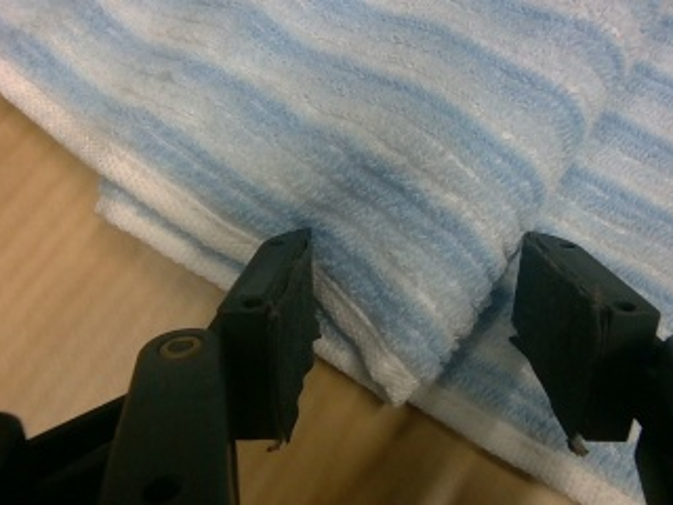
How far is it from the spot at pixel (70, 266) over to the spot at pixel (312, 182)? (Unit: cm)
7.0 centimetres
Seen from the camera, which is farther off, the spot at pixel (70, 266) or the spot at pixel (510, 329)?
the spot at pixel (70, 266)
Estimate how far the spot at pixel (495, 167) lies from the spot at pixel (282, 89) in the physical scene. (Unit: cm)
5.7 centimetres
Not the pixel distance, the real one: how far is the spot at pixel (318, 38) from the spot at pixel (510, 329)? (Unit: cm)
8.9 centimetres
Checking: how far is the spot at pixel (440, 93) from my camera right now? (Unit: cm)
10.7 centimetres
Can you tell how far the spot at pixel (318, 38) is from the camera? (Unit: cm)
12.3 centimetres
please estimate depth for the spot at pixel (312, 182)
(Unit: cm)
10.5 centimetres
